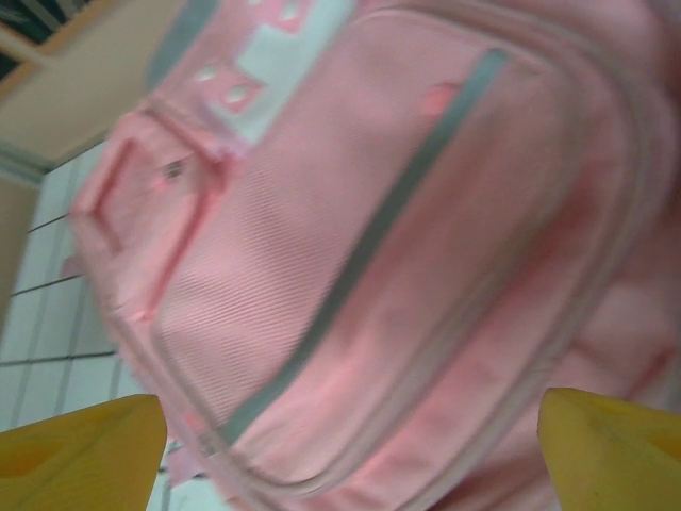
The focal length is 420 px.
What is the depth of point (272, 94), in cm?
24.0
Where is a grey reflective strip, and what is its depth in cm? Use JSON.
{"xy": [493, 61], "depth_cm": 16.7}
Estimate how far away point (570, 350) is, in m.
0.16
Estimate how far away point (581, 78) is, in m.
0.16
